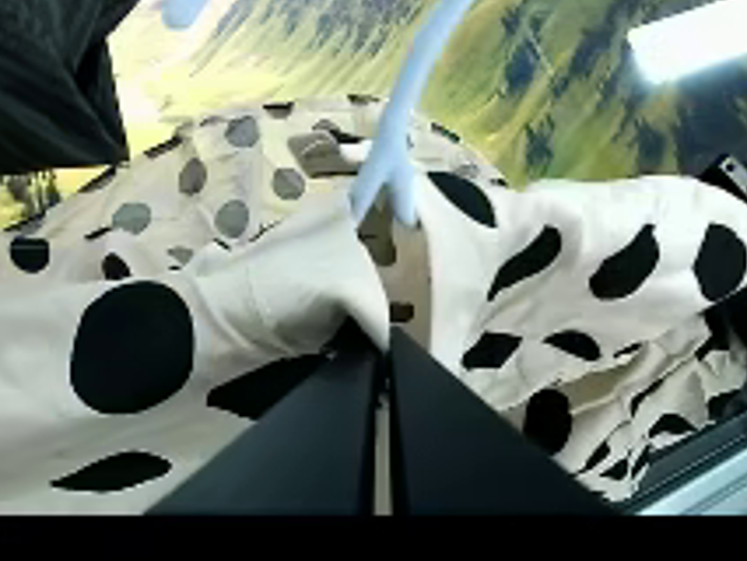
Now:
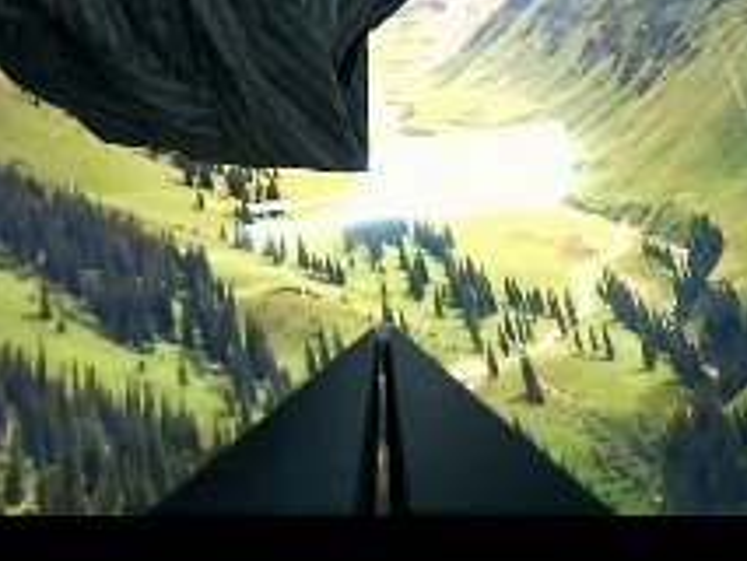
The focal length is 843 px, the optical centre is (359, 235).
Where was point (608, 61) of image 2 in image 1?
[342, 31]
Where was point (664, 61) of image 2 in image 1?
[391, 24]
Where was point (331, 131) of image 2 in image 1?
[81, 129]
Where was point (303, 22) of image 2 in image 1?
[26, 36]
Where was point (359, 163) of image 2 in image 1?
[116, 154]
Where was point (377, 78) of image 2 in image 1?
[131, 77]
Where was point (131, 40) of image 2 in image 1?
out of view
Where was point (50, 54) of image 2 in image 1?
out of view
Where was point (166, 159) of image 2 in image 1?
out of view
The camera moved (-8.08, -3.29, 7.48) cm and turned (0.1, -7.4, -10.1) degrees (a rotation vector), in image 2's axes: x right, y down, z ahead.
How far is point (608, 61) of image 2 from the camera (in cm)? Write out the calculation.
Match in image 1: (342, 31)
Lens distortion: small
With the camera's turn undone = (342, 31) rotated by (-0.1, 7.4, 10.1) degrees = (487, 41)
Disparity in x = 487 - 608 = -121 px
Pixels from centre = 487 - 359 = 128 px
Depth = (focal length · move right - pixels from centre · move ahead) / disparity = (843 · (-8.08) - 128 · 7.48) / (-121) = (-6811.44 - 957.44) / (-121) = -7768.88 / (-121) = 64.2 cm
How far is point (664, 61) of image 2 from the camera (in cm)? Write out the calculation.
Match in image 1: (391, 24)
Lens distortion: small
With the camera's turn undone = (391, 24) rotated by (-0.1, 7.4, 10.1) degrees = (538, 41)
Disparity in x = 538 - 664 = -126 px
Pixels from centre = 538 - 359 = 179 px
Depth = (focal length · move right - pixels from centre · move ahead) / disparity = (843 · (-8.08) - 179 · 7.48) / (-126) = (-6811.44 - 1338.92) / (-126) = -8150.36 / (-126) = 64.7 cm
